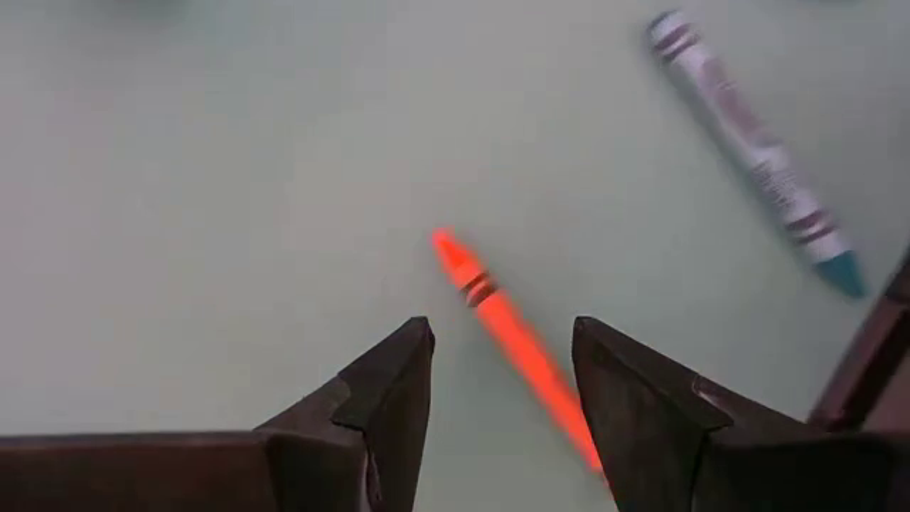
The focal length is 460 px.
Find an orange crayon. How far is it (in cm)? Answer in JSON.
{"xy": [515, 343], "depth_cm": 12.6}
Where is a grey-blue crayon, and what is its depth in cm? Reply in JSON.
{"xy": [751, 150], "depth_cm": 12.4}
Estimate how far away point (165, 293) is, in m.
0.138
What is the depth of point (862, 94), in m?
0.122
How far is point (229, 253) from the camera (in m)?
0.137
